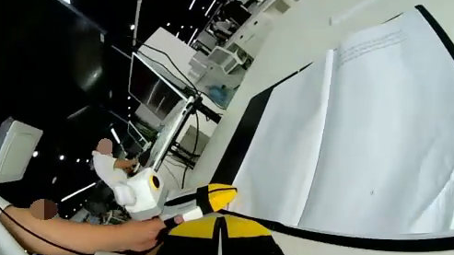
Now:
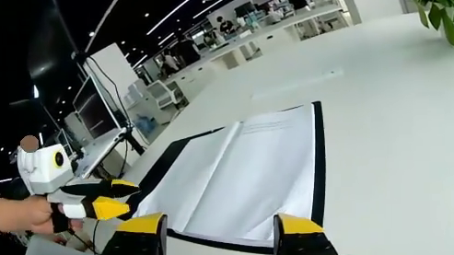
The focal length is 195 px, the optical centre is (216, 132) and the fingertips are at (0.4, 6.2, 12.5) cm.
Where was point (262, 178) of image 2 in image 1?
[408, 115]
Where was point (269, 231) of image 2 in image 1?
[450, 213]
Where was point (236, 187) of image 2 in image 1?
[371, 137]
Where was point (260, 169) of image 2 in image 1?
[397, 103]
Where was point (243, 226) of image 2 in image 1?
[404, 208]
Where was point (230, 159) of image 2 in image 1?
[343, 96]
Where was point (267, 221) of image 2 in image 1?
[443, 194]
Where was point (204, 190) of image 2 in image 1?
[320, 148]
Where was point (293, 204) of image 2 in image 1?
out of view
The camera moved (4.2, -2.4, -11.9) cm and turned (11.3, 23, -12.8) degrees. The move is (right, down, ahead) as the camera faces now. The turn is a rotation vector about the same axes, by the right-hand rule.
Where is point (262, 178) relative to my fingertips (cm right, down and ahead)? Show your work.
Same point in image 1: (408, 115)
Lens distortion: too large to triangulate
Depth ≈ 28.1 cm
Right of the camera ≈ 7.0 cm
Down from the camera ≈ 6.8 cm
Offset = (right, down, depth) - fingertips = (7.0, 6.8, 28.1) - (0.4, 6.2, 12.5) = (6.6, 0.6, 15.6) cm
Between the fingers? no
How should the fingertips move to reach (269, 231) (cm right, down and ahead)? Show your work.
Same point in image 1: (450, 213)
Lens distortion: too large to triangulate
Depth ≈ 19.7 cm
Right of the camera ≈ 6.1 cm
Down from the camera ≈ 11.3 cm
Offset = (right, down, depth) - fingertips = (6.1, 11.3, 19.7) - (0.4, 6.2, 12.5) = (5.7, 5.1, 7.2) cm
Between the fingers? no
